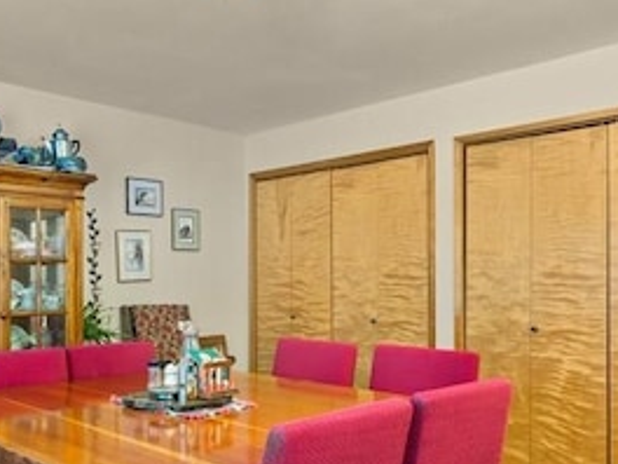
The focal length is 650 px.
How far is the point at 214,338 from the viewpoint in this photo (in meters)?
4.97

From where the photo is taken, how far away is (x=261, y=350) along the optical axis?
17.3 feet

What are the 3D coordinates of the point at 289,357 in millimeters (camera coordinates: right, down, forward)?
(-118, 602, 3087)

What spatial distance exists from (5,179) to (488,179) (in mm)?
2762

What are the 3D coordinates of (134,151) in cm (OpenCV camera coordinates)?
(-127, -57, 456)

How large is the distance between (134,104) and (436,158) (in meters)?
2.00

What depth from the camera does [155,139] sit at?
15.5 ft

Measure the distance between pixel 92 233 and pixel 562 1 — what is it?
9.43 ft

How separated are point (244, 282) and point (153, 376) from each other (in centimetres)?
311

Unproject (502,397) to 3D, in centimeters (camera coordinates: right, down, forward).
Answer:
(50, 45, 185)

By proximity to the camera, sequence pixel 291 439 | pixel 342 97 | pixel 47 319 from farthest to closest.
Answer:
pixel 342 97 > pixel 47 319 > pixel 291 439

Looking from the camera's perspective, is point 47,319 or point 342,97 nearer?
point 47,319

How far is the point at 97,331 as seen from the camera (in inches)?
151

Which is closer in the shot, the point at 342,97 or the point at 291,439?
the point at 291,439

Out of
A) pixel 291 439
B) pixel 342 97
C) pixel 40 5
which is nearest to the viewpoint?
pixel 291 439

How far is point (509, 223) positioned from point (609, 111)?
0.75 m

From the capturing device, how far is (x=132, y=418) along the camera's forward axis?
1.91m

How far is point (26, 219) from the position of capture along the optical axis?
343cm

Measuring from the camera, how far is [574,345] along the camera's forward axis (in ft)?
12.4

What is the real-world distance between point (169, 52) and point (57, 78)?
0.80 metres

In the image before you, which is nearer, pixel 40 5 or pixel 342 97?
pixel 40 5

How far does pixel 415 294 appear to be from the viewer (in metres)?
4.35

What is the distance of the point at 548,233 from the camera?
154 inches
